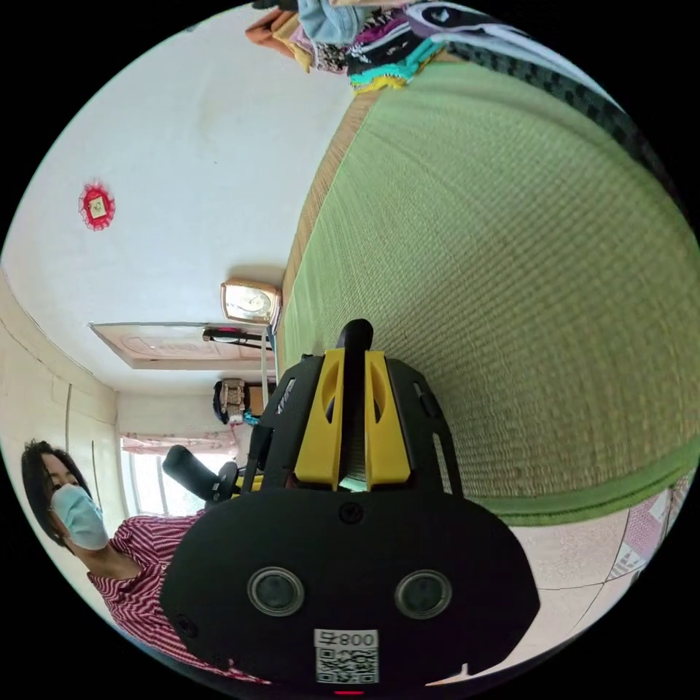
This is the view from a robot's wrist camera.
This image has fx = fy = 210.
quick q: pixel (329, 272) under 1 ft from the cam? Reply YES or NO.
NO.

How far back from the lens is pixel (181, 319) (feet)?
4.1

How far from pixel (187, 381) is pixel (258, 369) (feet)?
3.8

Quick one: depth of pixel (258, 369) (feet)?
8.0

